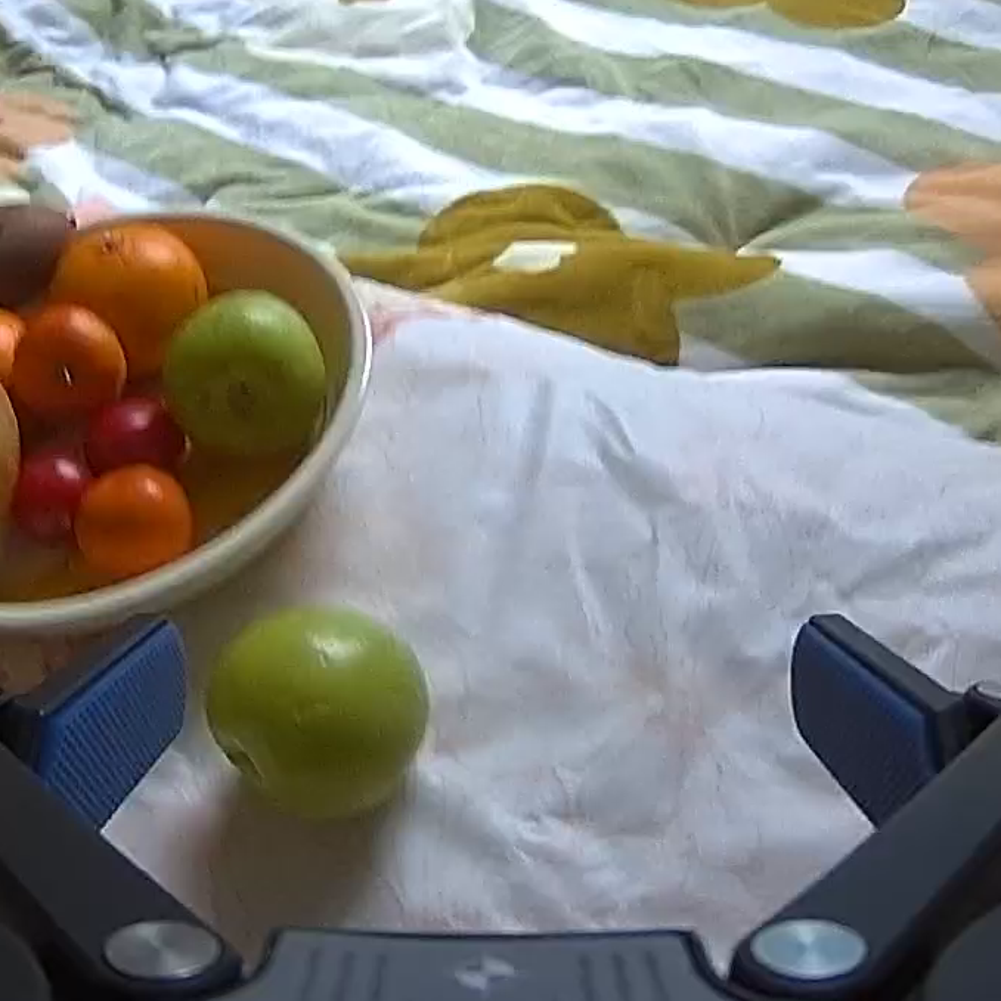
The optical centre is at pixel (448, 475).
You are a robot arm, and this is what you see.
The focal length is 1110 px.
### pos of the tangerine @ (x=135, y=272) relative to cam, x right, y down, z forward, in cm
(-12.1, -3.4, 37.7)

### Please provide the camera-relative position of the green apple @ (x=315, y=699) as an (x, y, z) triple in cm, using the convention x right, y down, z forward.
(-3.8, 7.8, 25.0)

